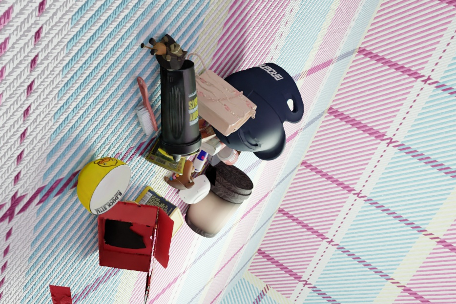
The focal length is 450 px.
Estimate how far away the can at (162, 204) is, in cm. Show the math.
Endpoints: (141, 191), (180, 227)
Physical span ≈ 14.3 cm
Apparent span = √((180 - 141)² + (227 - 191)²) = 53 px
Depth = focal length × physical span / apparent span = 450 × 14.3 / 53 = 121.4 cm
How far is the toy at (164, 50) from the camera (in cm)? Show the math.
Endpoints: (150, 38), (181, 67)
Physical span ≈ 8.2 cm
Apparent span = √((181 - 150)² + (67 - 38)²) = 42 px
Depth = focal length × physical span / apparent span = 450 × 8.2 / 42 = 87.9 cm
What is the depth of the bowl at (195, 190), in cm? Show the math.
Endpoints: (183, 201), (208, 180)
Physical span ≈ 10.5 cm
Apparent span = √((208 - 183)² + (201 - 180)²) = 33 px
Depth = focal length × physical span / apparent span = 450 × 10.5 / 33 = 143.2 cm
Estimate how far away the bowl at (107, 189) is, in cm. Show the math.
Endpoints: (104, 157), (103, 212)
Physical span ≈ 11.1 cm
Apparent span = √((104 - 103)² + (212 - 157)²) = 55 px
Depth = focal length × physical span / apparent span = 450 × 11.1 / 55 = 90.8 cm
